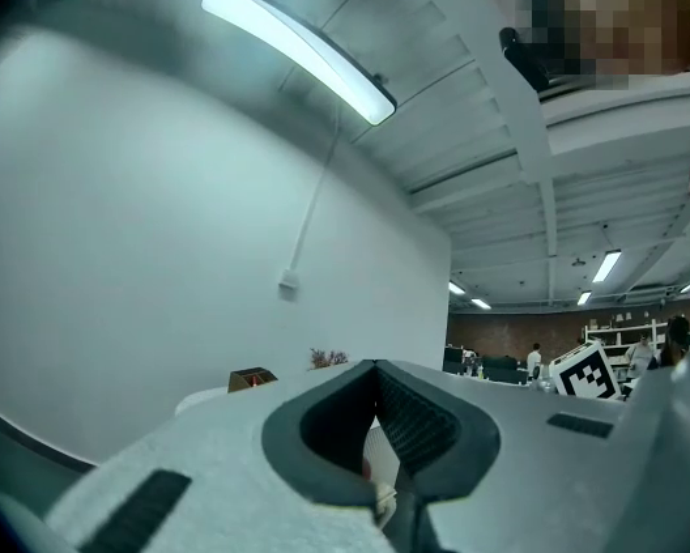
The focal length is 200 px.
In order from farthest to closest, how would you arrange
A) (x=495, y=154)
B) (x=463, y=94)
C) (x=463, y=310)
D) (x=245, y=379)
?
1. (x=463, y=310)
2. (x=495, y=154)
3. (x=463, y=94)
4. (x=245, y=379)

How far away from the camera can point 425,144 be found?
1.302m

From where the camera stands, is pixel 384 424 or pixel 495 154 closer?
pixel 384 424

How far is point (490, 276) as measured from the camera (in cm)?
346.8

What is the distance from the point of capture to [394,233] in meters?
1.708

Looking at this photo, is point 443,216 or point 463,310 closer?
point 443,216

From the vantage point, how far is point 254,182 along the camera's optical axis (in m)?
1.013

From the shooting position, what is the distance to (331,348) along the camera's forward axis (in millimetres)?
1225

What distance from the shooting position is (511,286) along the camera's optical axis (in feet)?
12.184

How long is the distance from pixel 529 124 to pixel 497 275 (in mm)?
3472

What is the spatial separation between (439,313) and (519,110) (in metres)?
2.016

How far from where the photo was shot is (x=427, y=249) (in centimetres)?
205.6

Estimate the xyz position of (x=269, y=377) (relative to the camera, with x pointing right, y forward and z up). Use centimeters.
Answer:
(-35.5, 85.6, -46.7)

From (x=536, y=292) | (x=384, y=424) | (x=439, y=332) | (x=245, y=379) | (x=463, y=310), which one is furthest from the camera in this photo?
(x=463, y=310)

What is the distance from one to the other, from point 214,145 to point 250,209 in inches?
16.91

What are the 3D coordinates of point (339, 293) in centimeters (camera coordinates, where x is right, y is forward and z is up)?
(-4.0, 130.0, -11.3)

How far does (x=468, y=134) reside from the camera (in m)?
1.077

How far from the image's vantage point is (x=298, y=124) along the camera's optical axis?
118.8 centimetres

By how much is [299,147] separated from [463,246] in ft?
8.760

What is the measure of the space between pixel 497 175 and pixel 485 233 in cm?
122.2

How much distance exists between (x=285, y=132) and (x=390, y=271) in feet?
4.326

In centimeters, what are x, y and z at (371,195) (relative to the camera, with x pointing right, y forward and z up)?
(21.8, 157.7, 69.2)

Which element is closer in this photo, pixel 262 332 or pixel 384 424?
pixel 384 424
